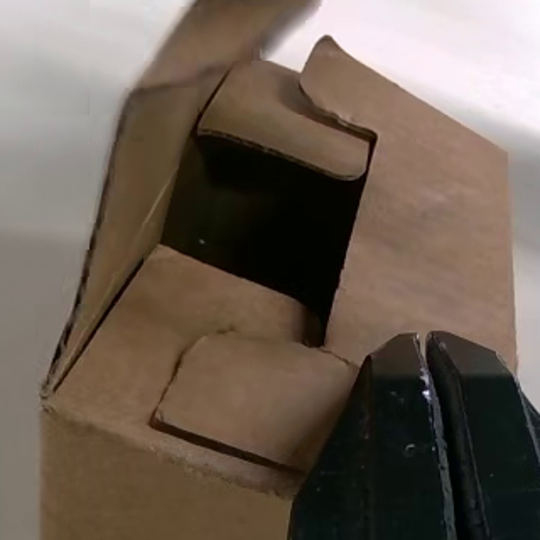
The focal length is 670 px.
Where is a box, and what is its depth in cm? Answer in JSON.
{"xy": [237, 345], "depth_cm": 9.1}
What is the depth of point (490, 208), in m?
0.14
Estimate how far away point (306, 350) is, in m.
0.10
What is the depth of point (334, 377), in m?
0.09
